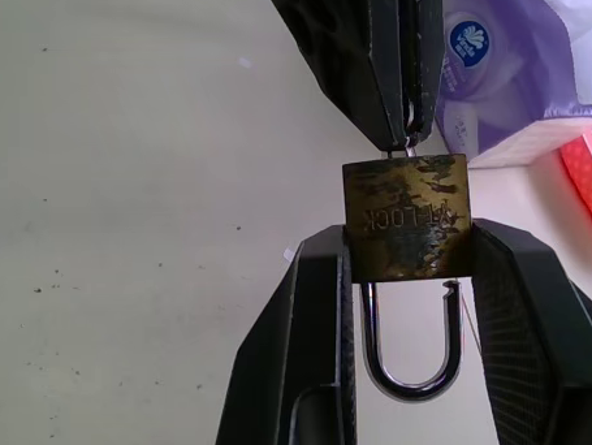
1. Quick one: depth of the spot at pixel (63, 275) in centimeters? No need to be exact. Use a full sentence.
The spot at pixel (63, 275) appears at a camera distance of 17 cm.
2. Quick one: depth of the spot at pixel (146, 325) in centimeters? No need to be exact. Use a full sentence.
The spot at pixel (146, 325) appears at a camera distance of 17 cm.
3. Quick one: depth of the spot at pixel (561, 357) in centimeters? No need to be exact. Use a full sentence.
The spot at pixel (561, 357) appears at a camera distance of 6 cm.
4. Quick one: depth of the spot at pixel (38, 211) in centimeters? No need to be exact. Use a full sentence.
The spot at pixel (38, 211) appears at a camera distance of 17 cm.
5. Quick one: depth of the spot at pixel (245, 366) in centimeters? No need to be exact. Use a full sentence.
The spot at pixel (245, 366) appears at a camera distance of 7 cm.
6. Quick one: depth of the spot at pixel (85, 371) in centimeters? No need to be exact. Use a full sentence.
The spot at pixel (85, 371) appears at a camera distance of 16 cm.
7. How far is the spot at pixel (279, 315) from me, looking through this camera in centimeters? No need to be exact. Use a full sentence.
The camera sees the spot at pixel (279, 315) at a depth of 7 cm.
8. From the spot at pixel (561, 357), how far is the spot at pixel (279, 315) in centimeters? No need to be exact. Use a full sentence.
distance from the spot at pixel (561, 357) to the spot at pixel (279, 315) is roughly 4 cm
